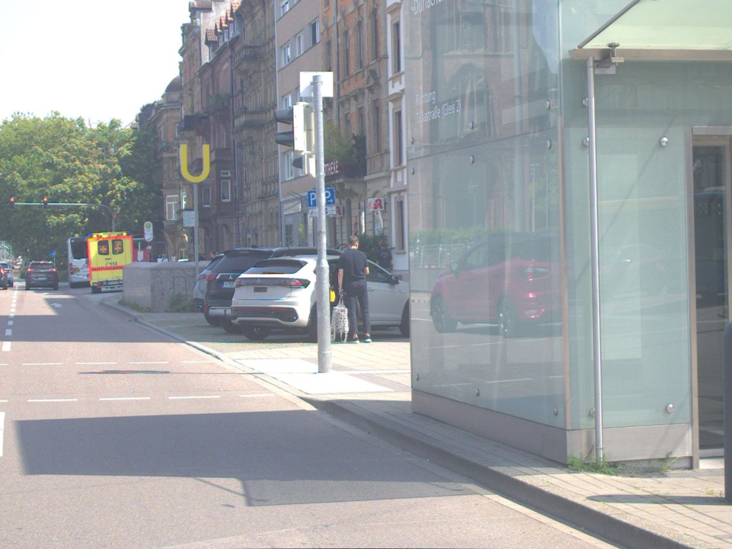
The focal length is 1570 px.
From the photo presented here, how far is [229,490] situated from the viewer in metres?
9.78

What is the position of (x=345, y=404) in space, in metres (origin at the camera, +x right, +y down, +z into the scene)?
(-0.19, 1.17, 14.26)

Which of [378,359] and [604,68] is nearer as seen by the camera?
[604,68]

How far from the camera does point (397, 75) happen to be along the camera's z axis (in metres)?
63.2

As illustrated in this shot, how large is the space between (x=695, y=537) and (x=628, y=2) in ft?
11.8

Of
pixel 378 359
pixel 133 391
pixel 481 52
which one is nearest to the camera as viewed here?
pixel 481 52

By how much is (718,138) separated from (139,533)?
4368 millimetres

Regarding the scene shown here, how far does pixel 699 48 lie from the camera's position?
378 inches

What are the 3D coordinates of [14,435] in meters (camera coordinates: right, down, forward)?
(-2.89, 1.31, 12.86)

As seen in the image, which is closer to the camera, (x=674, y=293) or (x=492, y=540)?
(x=492, y=540)

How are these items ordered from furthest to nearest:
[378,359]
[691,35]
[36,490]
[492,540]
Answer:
1. [378,359]
2. [36,490]
3. [691,35]
4. [492,540]

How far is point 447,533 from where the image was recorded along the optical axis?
837 cm

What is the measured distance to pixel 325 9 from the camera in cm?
7862

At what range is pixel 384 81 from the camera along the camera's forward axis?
211ft

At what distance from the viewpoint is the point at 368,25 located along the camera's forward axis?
6835 centimetres

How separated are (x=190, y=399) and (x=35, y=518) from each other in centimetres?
666

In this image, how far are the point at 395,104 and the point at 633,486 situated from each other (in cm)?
5450

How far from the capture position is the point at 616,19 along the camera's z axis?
9.75 meters

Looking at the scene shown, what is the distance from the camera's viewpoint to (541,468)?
9962mm

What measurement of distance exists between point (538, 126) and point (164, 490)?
131 inches

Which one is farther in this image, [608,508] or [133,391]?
[133,391]

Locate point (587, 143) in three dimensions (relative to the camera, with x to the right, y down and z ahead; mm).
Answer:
(1364, -800, 9684)

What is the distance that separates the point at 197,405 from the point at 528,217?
223 inches
